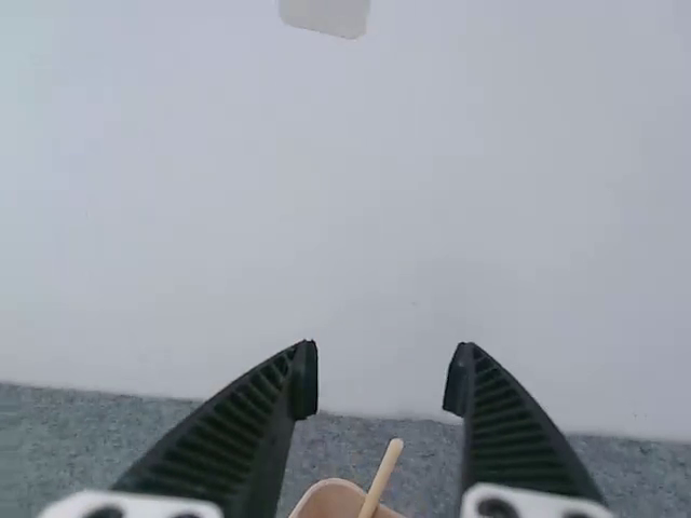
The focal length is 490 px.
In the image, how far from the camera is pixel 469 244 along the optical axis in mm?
396

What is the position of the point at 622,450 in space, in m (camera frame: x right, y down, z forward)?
(0.259, 0.185, 0.474)

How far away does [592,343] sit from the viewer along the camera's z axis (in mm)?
447

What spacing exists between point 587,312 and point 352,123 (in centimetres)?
26.5

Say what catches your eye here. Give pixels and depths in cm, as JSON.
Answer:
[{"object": "pale wall", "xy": [346, 193], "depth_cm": 37.4}]

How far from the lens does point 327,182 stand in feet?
1.213

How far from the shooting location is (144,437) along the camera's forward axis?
42.1cm

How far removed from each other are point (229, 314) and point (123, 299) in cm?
9.2

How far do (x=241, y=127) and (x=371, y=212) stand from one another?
115mm

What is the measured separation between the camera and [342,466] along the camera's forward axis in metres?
0.419

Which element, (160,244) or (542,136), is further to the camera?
(160,244)

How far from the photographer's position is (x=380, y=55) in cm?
32.3

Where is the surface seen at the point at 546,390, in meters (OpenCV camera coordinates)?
(0.186, 0.127, 0.477)

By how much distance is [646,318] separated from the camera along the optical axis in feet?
1.420

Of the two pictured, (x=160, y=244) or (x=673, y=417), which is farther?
(x=673, y=417)

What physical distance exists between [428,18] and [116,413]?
412 mm

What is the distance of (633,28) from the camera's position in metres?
0.311

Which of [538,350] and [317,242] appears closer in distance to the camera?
[317,242]
